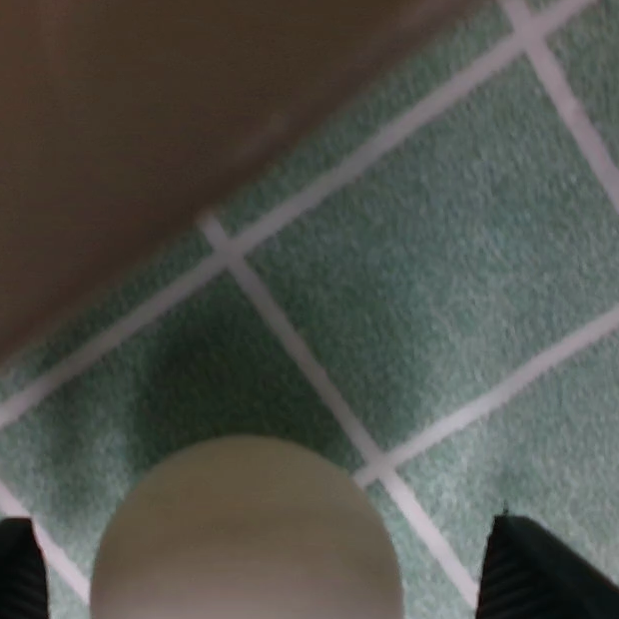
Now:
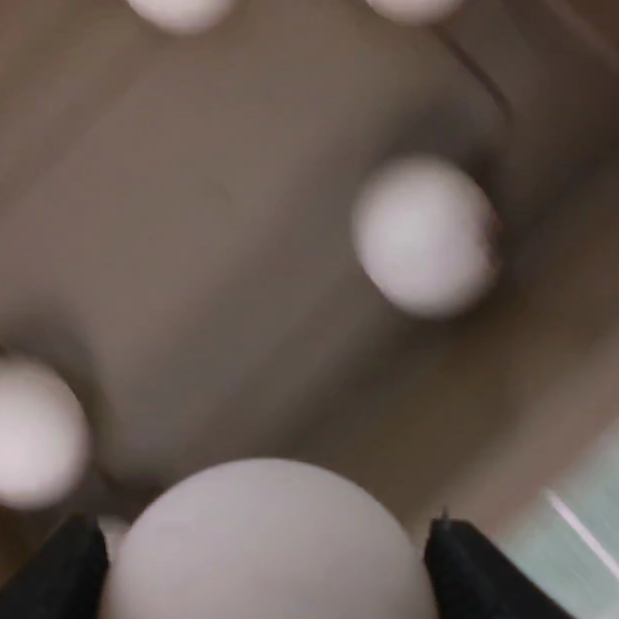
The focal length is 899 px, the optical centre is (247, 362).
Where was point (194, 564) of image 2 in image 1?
moved
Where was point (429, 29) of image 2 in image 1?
out of view
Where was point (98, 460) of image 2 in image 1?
out of view
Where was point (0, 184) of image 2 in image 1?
out of view
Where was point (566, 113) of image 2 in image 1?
out of view
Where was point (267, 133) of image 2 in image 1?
out of view
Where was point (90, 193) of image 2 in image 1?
out of view
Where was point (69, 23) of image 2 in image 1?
out of view
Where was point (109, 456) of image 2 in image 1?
out of view
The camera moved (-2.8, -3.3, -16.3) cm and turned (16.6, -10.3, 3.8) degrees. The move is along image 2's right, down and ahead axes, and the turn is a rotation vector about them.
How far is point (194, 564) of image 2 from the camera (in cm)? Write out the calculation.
Same point in image 1: it moved, so can't triangulate
Estimated depth ≈ 9.2 cm
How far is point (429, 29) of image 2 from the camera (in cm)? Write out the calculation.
Same point in image 1: out of view, so can't triangulate
Estimated depth ≈ 27.7 cm
